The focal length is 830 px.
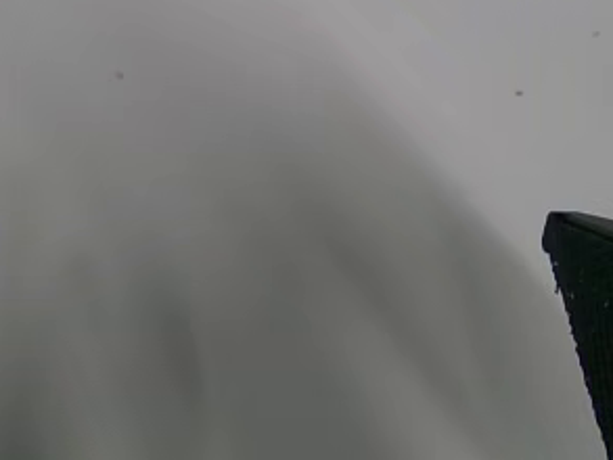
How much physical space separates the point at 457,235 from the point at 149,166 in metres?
0.056

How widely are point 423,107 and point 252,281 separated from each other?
0.049 m

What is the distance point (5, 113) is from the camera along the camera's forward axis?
0.151 meters

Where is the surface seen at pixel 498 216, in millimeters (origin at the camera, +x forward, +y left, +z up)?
(152, -33, 3)

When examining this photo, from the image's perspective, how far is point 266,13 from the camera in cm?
16.9

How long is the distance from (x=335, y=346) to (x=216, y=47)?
6.5 cm

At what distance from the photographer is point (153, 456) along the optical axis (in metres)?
0.127

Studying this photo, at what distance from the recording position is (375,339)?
139mm

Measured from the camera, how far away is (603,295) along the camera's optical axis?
95 millimetres

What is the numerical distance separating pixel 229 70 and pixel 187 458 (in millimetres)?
75

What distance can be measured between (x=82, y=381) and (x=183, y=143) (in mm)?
48

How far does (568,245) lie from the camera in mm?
102

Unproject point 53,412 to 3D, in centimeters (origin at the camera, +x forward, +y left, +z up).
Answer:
(12.7, 4.0, -2.9)

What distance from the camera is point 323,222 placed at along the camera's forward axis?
14.8cm

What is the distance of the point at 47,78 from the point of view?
0.511 ft

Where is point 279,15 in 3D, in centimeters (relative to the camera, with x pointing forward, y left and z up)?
(16.9, 0.6, 4.5)

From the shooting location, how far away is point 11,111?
151mm

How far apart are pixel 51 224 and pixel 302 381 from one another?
51 millimetres
